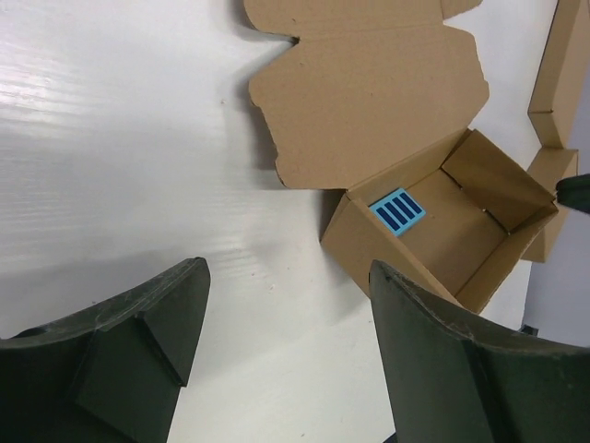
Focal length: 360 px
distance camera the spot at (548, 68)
52.0 centimetres
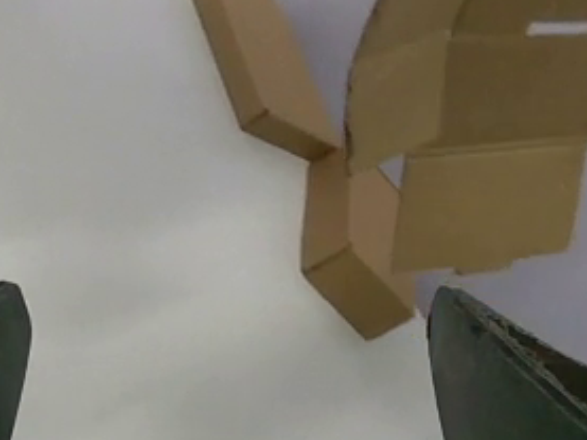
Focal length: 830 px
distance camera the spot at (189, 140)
65.0 centimetres
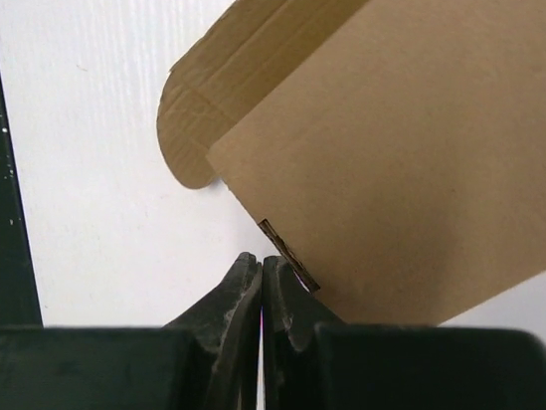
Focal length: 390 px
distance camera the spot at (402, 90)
11.1 centimetres
